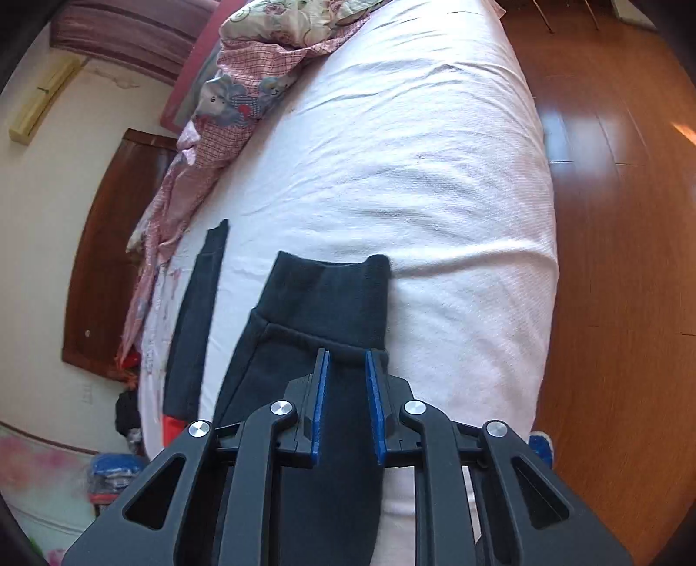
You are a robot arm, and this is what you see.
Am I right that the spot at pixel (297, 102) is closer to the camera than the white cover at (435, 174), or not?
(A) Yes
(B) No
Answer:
(B) No
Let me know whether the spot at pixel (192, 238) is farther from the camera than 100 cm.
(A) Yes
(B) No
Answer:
(B) No
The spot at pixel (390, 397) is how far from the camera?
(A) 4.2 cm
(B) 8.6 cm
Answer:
(B) 8.6 cm
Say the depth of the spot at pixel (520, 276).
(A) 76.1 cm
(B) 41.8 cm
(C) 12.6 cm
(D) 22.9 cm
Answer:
(C) 12.6 cm
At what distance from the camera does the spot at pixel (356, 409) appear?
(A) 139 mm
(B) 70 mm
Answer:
(A) 139 mm
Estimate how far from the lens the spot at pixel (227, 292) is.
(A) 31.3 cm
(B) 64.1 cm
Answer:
(A) 31.3 cm
